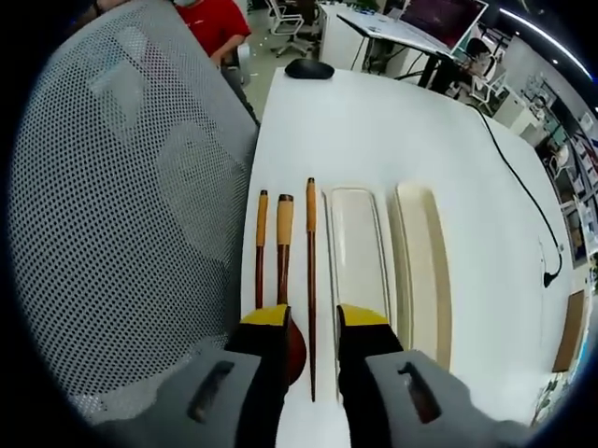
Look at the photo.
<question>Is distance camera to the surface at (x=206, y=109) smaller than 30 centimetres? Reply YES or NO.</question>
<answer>YES</answer>
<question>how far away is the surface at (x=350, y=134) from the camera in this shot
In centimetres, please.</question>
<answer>26.0</answer>
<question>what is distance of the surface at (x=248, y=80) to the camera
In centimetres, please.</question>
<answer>79.5</answer>
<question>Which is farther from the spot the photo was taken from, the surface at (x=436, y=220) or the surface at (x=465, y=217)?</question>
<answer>surface at (x=465, y=217)</answer>
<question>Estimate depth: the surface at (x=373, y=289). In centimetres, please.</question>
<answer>17.6</answer>
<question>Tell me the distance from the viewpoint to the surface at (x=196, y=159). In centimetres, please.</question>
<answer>15.6</answer>
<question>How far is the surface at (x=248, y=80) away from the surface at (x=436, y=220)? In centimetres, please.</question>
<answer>103.7</answer>
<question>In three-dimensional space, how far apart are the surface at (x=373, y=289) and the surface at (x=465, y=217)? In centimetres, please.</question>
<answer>18.2</answer>
